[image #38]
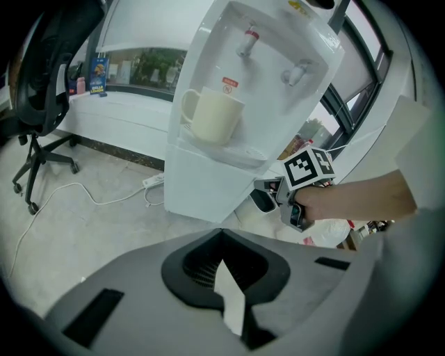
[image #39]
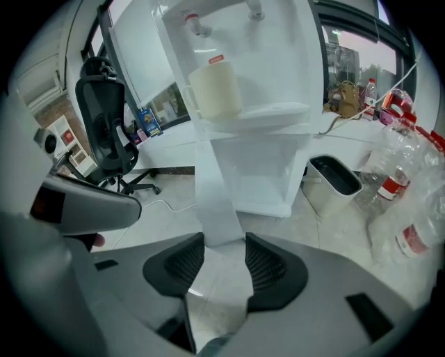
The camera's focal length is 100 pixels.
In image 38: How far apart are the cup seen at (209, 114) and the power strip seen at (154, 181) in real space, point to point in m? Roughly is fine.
0.56 meters.
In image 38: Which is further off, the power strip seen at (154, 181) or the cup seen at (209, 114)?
The power strip.
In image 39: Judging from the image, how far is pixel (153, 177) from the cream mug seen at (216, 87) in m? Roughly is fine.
1.28 meters.
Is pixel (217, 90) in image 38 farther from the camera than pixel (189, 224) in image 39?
No.
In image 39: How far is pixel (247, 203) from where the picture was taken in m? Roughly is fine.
0.49 meters.
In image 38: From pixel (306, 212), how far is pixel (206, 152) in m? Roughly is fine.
0.26 meters.
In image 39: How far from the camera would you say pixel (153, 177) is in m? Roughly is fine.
1.12 meters.
